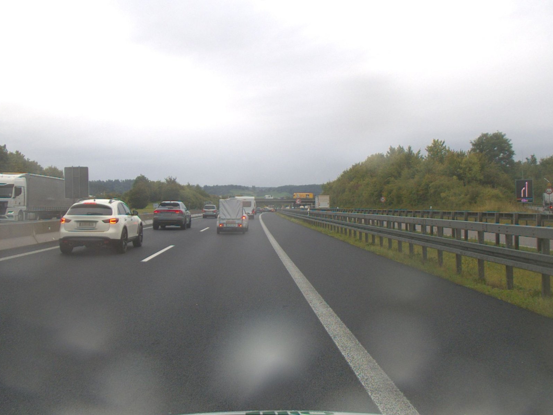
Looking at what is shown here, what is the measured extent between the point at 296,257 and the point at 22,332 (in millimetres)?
10675

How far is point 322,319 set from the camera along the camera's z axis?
24.9 feet

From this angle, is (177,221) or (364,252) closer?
(364,252)

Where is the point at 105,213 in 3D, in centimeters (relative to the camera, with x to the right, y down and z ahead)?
(-503, 18, 1633)

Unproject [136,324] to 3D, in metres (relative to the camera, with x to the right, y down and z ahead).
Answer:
(-1.82, 1.44, 7.18)

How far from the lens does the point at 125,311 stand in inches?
316

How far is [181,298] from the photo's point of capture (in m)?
9.22

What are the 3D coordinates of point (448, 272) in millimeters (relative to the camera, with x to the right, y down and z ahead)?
(3896, 1398, 12752)

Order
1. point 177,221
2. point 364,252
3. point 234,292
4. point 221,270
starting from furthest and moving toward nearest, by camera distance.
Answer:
1. point 177,221
2. point 364,252
3. point 221,270
4. point 234,292

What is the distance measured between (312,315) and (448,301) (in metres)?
2.77

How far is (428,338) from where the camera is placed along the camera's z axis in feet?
21.7

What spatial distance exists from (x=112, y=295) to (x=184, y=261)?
545cm

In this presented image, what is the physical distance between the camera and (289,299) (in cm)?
910

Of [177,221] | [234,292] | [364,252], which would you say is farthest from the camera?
[177,221]

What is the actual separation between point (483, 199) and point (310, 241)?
33.6m

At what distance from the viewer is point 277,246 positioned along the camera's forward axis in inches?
839

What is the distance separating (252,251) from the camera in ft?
60.2

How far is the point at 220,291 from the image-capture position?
9.95 m

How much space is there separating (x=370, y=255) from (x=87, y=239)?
8.75 m

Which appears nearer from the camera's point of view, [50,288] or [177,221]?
[50,288]

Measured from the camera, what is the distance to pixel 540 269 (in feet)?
30.9

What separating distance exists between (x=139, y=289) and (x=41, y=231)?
1238cm

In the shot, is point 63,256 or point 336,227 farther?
point 336,227
